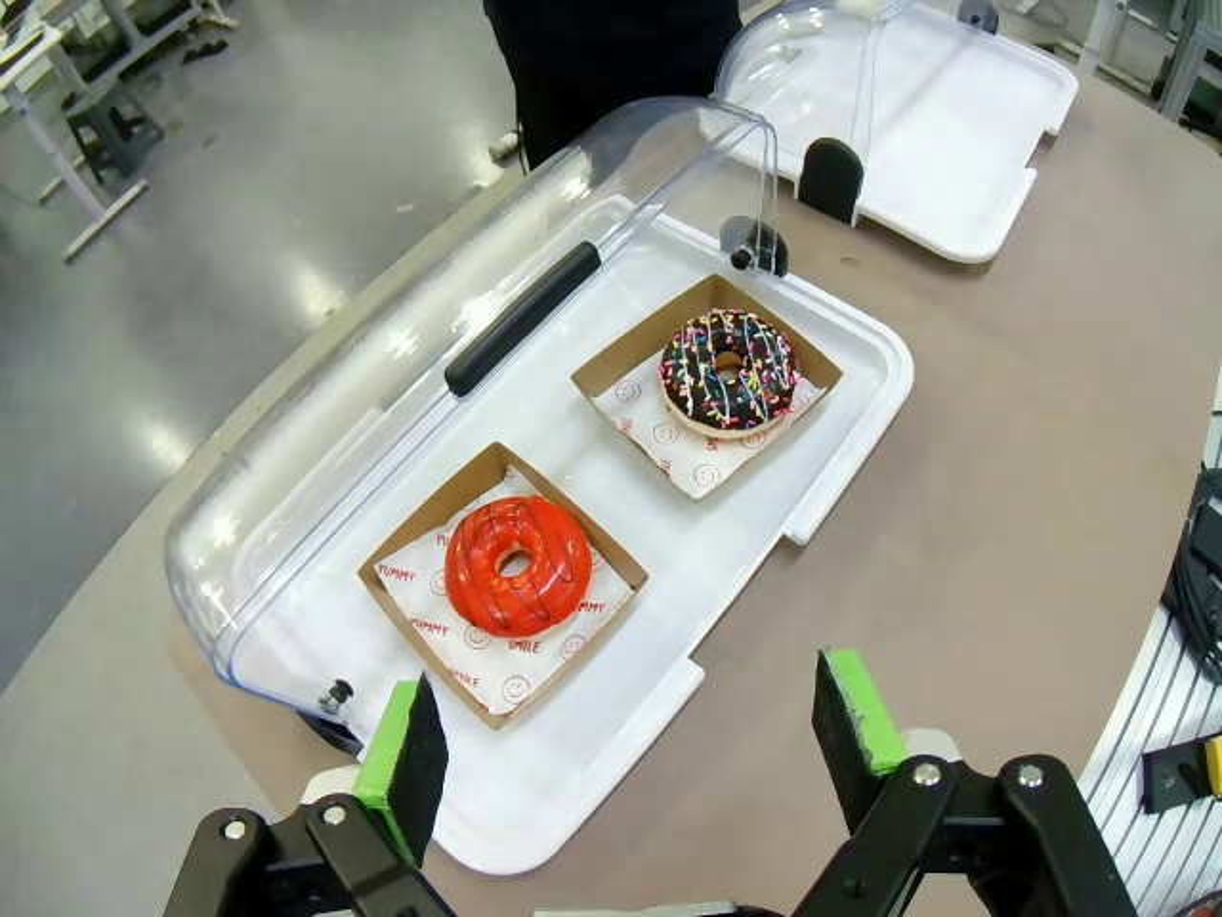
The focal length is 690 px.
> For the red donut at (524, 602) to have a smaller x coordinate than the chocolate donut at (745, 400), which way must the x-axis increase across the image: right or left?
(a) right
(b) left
(a)
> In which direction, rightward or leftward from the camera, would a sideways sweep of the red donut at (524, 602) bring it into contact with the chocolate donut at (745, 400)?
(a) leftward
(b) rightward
(b)
